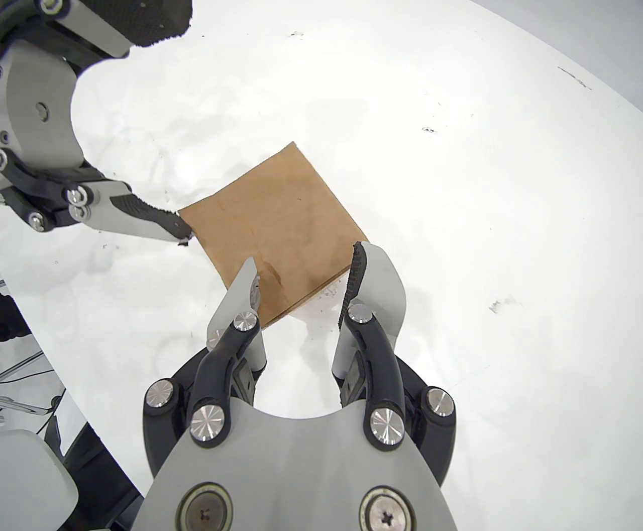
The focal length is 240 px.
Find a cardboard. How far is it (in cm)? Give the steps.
Location: (280, 216)
Endpoints: (218, 272), (333, 195)
Size in the image = sqrt((333 - 218)^2 + (272 - 195)^2) = 138 px
Physical size: about 7.3 cm
Depth = focal length * physical size / size in the image = 240 * 7.3 / 138 = 12.7 cm
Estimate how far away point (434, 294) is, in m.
0.193
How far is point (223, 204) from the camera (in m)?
0.135
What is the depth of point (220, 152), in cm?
24.6
